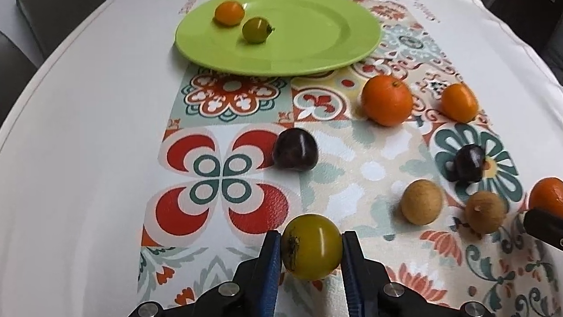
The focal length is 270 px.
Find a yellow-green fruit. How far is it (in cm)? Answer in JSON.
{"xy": [312, 245], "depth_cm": 10.4}
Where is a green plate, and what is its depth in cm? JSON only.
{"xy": [322, 31], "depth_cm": 27.1}
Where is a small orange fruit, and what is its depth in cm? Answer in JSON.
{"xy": [386, 97], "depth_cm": 18.2}
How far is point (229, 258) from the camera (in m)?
0.14
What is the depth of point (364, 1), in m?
0.36
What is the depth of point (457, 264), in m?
0.14
